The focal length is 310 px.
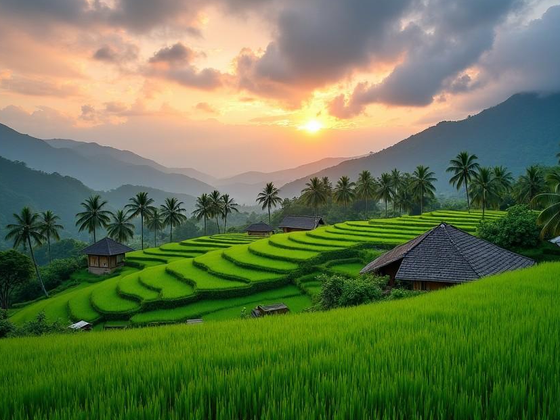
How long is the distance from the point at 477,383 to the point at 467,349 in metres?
1.20

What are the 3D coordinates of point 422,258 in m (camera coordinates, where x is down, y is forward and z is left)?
(3.07, 19.38, -8.96)

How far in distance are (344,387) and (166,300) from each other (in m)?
25.0

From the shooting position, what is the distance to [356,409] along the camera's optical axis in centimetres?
284

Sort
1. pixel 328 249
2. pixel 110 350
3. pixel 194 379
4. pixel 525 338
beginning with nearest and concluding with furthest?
1. pixel 194 379
2. pixel 525 338
3. pixel 110 350
4. pixel 328 249

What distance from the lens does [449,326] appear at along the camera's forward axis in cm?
566

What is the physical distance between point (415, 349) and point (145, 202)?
191ft

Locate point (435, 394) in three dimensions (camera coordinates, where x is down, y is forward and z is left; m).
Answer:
(1.77, 2.98, -1.50)

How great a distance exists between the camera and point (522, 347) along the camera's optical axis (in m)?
4.20

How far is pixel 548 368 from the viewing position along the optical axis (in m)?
3.47

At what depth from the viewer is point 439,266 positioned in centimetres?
1868

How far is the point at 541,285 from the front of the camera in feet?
31.4

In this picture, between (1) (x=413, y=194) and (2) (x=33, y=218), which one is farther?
(1) (x=413, y=194)

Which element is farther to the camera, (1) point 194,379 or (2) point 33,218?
(2) point 33,218

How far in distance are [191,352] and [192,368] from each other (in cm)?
106

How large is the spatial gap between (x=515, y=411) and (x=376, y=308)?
6718mm

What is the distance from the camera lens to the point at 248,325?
8.12m

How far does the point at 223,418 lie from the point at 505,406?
254 cm

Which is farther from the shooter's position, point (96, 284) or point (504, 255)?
point (96, 284)

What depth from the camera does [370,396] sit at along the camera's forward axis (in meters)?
2.98

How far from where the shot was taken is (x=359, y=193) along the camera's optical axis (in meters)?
68.8

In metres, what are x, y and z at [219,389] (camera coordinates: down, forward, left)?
(1.89, 3.38, 0.63)

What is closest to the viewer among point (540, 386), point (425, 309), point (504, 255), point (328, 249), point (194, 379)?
point (540, 386)
